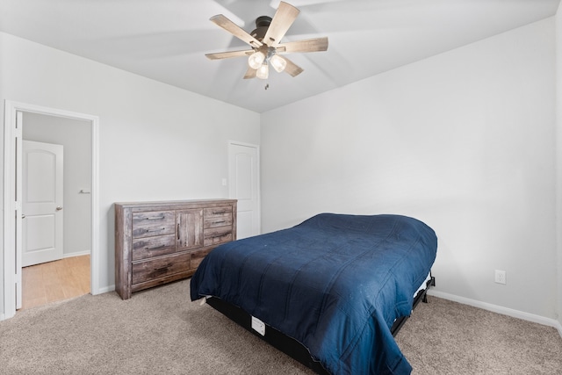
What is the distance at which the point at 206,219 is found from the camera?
3.32 metres

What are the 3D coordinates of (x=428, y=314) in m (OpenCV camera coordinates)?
(1.40, 1.20, 2.27)

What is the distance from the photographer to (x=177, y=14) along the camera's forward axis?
202 cm

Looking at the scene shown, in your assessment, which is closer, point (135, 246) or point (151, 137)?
point (135, 246)

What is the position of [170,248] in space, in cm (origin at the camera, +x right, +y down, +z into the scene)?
(-137, 76, 298)

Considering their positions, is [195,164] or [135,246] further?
[195,164]

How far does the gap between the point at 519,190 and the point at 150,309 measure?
3.72m

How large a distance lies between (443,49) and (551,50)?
0.83 metres

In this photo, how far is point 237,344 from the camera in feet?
6.06

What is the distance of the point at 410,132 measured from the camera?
2885mm

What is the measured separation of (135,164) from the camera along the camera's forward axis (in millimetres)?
3088

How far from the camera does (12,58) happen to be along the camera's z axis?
7.53ft

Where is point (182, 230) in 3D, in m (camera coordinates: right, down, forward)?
(-1.26, 0.55, 3.07)

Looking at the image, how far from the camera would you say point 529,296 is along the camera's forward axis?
2.18m

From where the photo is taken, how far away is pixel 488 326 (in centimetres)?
207

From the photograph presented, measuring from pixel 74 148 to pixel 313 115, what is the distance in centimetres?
429

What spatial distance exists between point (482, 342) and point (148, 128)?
410 centimetres

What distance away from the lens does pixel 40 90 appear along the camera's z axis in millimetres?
2447

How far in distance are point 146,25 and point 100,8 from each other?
0.33 metres

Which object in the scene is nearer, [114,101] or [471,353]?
[471,353]

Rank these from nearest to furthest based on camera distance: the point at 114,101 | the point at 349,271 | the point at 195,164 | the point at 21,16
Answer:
the point at 349,271 < the point at 21,16 < the point at 114,101 < the point at 195,164

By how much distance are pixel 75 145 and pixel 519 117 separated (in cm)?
630

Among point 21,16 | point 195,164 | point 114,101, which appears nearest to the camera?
point 21,16
